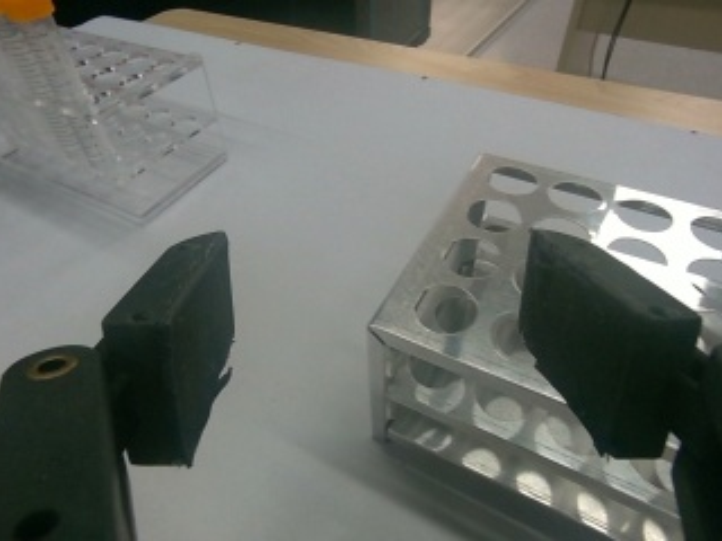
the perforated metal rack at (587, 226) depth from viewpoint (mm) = 169
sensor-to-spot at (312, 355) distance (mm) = 223
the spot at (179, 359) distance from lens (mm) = 72
